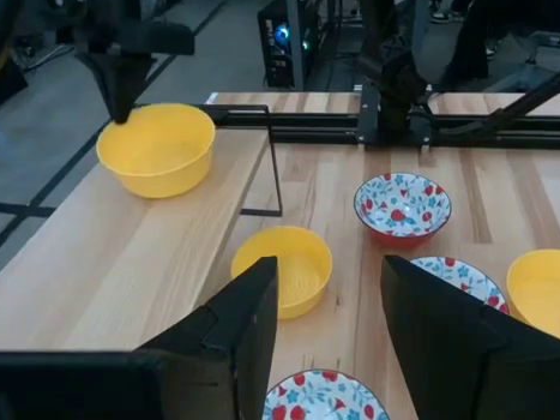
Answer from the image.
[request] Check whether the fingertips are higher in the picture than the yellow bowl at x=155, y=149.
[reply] no
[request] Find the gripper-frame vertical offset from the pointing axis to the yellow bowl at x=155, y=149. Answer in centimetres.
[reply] 3.1 centimetres down
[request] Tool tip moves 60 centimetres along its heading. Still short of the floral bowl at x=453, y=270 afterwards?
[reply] no
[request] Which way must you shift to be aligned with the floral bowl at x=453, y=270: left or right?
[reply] right
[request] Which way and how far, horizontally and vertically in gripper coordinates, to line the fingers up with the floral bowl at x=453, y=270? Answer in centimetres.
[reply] 16.0 centimetres right, then 15.5 centimetres down
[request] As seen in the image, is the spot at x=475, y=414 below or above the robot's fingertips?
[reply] below
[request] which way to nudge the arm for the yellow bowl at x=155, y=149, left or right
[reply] left
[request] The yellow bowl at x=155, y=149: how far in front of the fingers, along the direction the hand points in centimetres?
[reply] 33.0 centimetres
